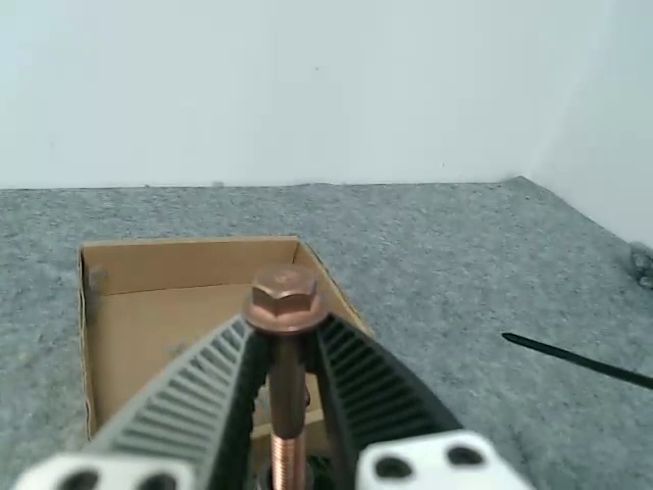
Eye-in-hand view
> What's the depth to the spot at pixel column 300, row 142? Round it. Answer in a sentence.
I'd say 61 cm.
> Tell me how far into the scene the spot at pixel column 123, row 170 sits, measured from the camera. Round it. Answer in a sentence.
It's about 55 cm away.
> Estimate depth: the spot at pixel column 92, row 112. Round it. Tell me briefly.
Around 50 cm.
> Guess how far the spot at pixel column 82, row 138 is from the lens. Round it. Tell me briefly.
Close to 51 cm.
> Which one's nearer, the spot at pixel column 411, row 449 or the spot at pixel column 558, row 167? Tell me briefly.
Going with the spot at pixel column 411, row 449.
> How far off is the spot at pixel column 495, row 52 from whoever took this picture? Round it. Answer in a sentence.
Its depth is about 64 cm.
